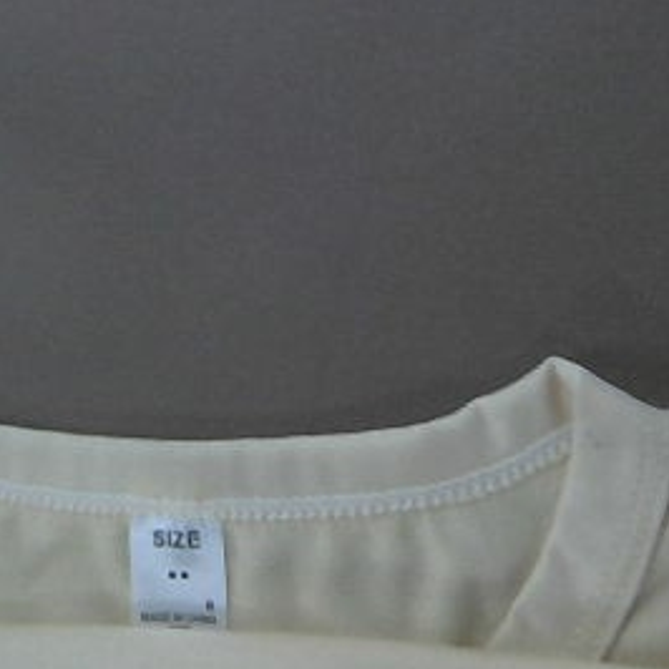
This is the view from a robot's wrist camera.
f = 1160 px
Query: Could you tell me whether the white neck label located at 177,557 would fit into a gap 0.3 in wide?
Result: No
